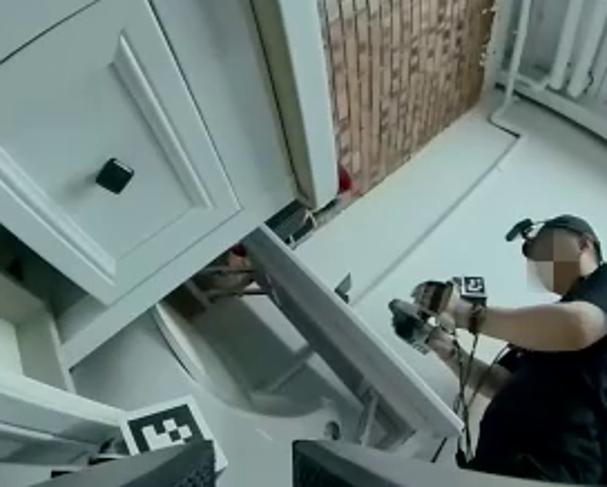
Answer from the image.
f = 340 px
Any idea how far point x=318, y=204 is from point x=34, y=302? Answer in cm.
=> 41.7 centimetres.
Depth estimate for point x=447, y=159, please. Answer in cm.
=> 169.5 centimetres.
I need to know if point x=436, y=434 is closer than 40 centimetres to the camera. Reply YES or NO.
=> NO.
